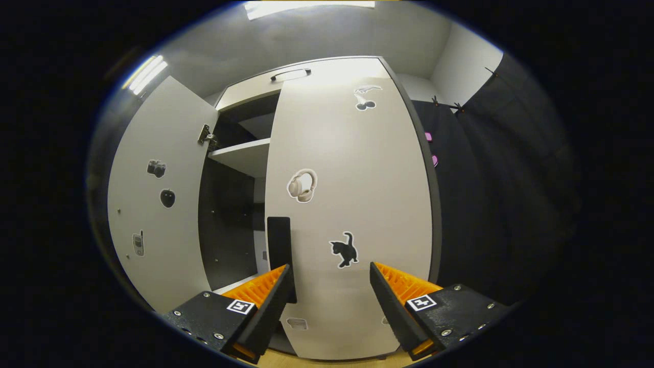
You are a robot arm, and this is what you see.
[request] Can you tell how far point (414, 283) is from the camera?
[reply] 9.1 cm
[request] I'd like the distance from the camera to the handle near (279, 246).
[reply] 21.6 cm
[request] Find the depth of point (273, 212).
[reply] 25.7 cm
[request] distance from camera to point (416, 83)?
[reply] 138.9 cm
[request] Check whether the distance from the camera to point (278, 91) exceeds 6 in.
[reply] Yep
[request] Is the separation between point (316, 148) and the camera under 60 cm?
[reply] Yep
